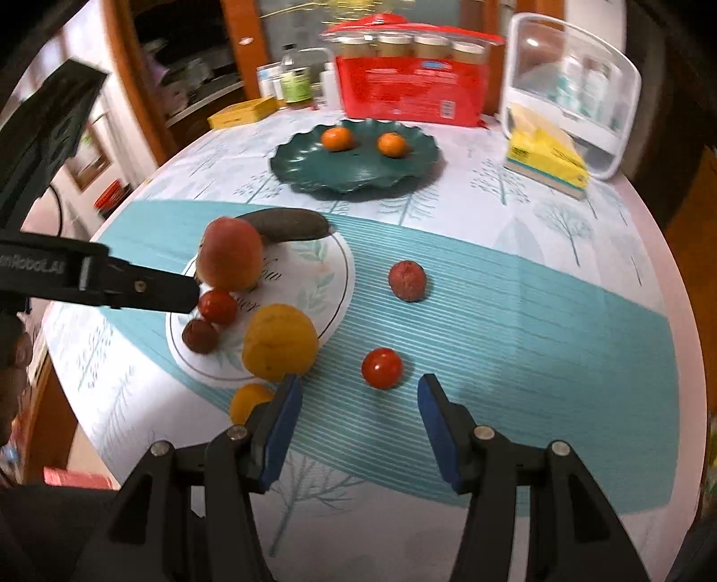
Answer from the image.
In top-left-origin pixel coordinates, would checking whether the y of the loose tomato at x=381, y=367 is below the y of the red package numerically return true?
Answer:
no
Suppose the red package were placed in the lychee's spot. Would it appear larger in the camera image than it does now?
Answer:
yes
Would the red package need a longer hook than the lychee to pull it in to the camera?
Answer:
yes
